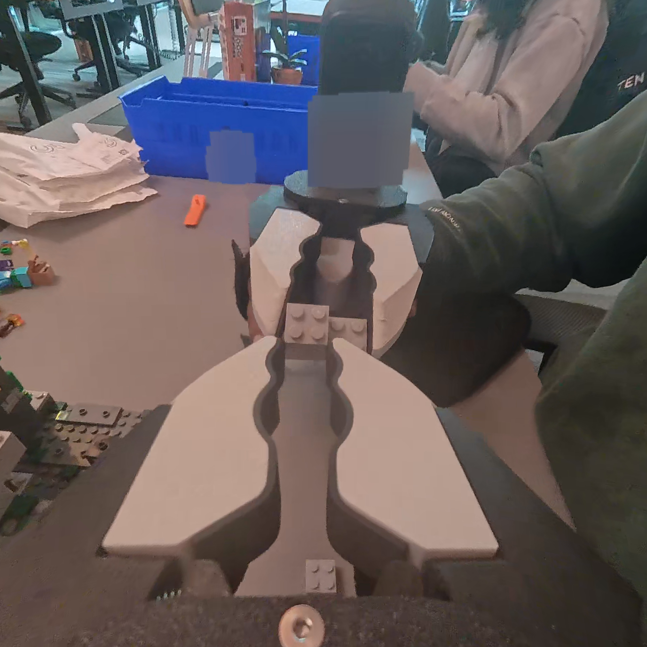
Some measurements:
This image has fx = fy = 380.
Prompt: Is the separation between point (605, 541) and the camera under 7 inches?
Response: No

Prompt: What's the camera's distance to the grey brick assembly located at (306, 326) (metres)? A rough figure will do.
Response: 0.14 metres

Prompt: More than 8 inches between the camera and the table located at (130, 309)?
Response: Yes

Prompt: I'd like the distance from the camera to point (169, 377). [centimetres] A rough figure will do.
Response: 30 centimetres

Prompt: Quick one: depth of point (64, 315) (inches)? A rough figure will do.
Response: 13 inches

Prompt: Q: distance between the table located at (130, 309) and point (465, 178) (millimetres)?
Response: 772 millimetres

